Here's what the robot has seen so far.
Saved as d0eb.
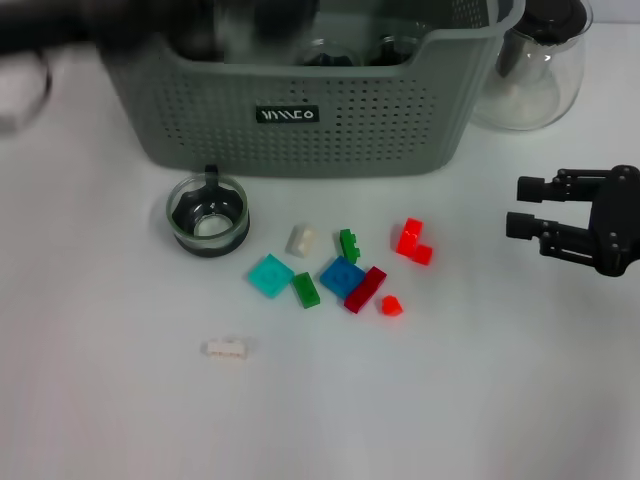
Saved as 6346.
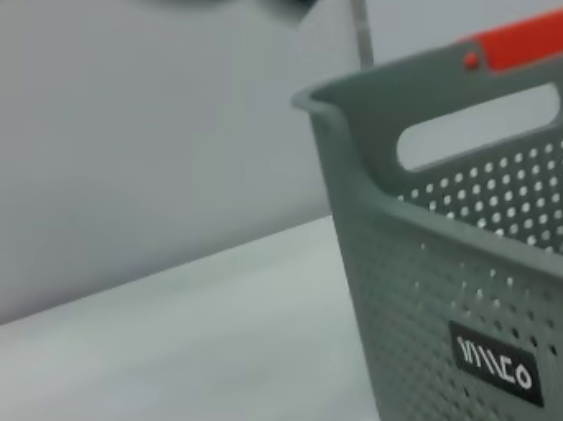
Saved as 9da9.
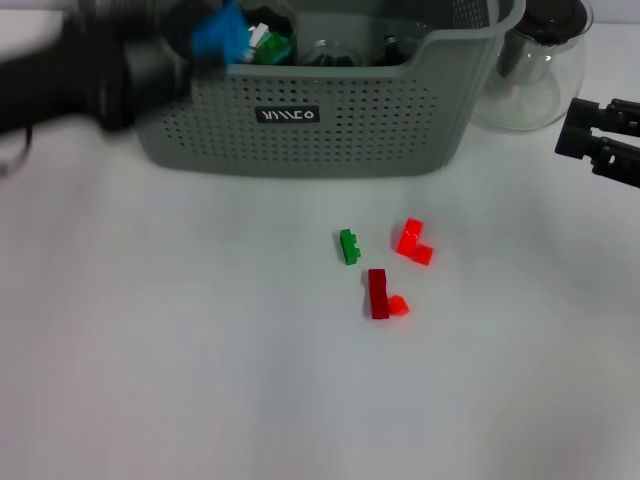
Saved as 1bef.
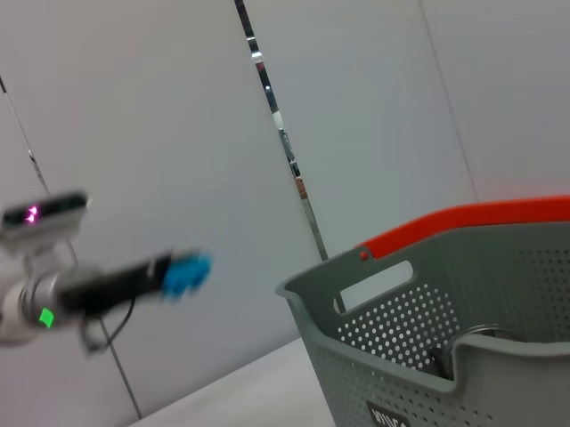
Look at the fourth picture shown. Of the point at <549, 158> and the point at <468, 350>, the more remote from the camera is the point at <549, 158>.
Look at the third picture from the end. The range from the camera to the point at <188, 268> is 0.892 m.
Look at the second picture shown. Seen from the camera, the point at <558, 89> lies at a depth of 0.595 m.
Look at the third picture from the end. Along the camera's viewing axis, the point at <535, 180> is 0.600 m out.
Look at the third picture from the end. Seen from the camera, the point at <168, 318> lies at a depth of 0.789 m.
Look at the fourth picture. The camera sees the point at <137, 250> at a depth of 0.894 m.
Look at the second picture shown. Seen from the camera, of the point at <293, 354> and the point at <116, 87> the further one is the point at <116, 87>.
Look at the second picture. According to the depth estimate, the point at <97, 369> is 0.725 m from the camera.
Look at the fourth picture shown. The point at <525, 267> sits 0.575 m from the camera.
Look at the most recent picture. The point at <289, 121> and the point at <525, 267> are 0.514 m apart.
